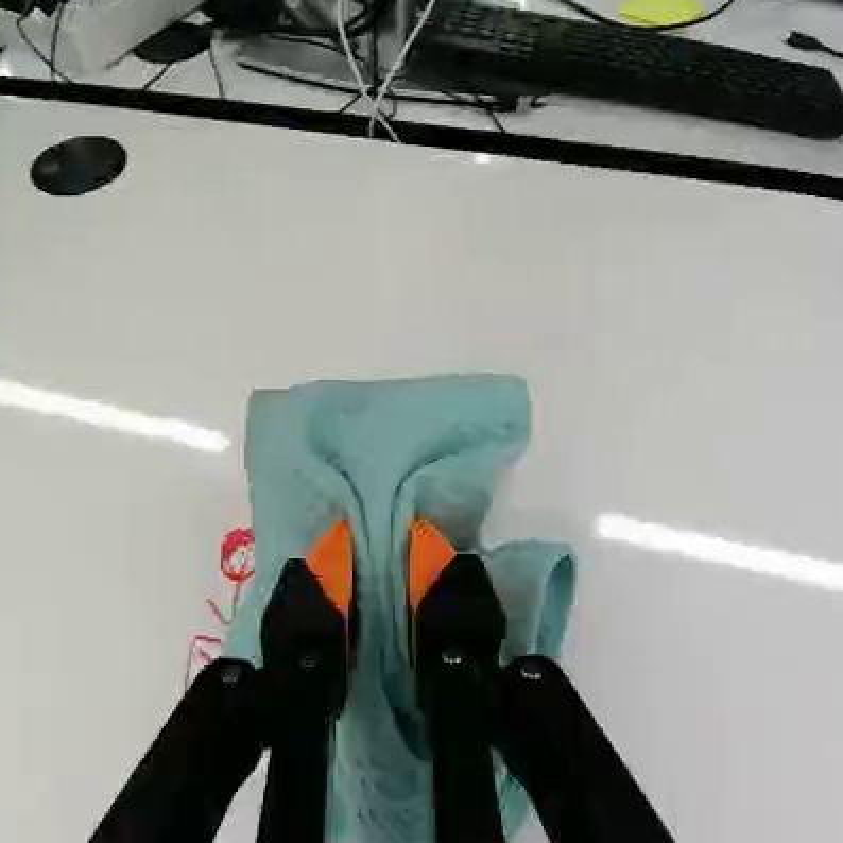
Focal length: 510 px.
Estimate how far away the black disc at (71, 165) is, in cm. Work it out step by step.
Real size: about 9.0 cm
Opposite edges: (32, 165), (124, 165)
Size in pixels = 124 - 32 = 92 px
Depth = focal length * real size / size in pixels = 510 * 9.0 / 92 = 49.9 cm
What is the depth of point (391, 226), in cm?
43.8
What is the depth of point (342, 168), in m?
0.47
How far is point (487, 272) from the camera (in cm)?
41.3
